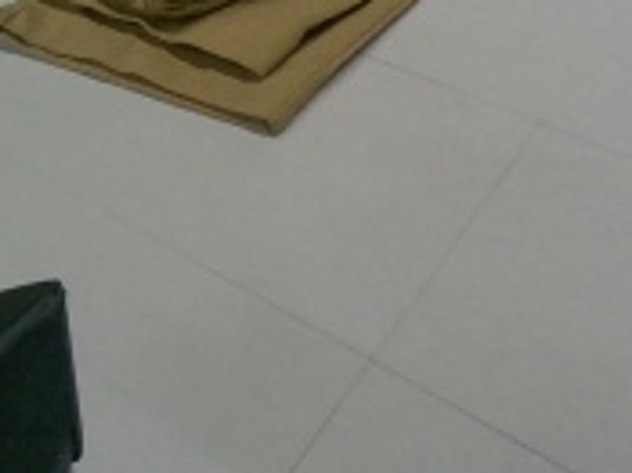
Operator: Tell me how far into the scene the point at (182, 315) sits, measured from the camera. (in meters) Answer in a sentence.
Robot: The point at (182, 315) has a depth from the camera of 0.220 meters.
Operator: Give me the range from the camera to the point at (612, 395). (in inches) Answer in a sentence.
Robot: From the viewpoint of this photo, the point at (612, 395) is 7.3 inches away.
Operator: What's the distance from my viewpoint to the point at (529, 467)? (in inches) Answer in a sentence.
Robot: The point at (529, 467) lies at roughly 7.0 inches from the camera.
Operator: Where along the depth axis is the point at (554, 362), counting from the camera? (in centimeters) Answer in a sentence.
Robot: Along the camera's viewing axis, the point at (554, 362) is 19.3 centimeters out.
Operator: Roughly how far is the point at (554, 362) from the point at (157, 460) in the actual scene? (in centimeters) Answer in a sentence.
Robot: In the real scene, the point at (554, 362) and the point at (157, 460) are separated by 10.2 centimeters, point to point.
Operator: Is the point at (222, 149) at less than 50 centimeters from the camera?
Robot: Yes
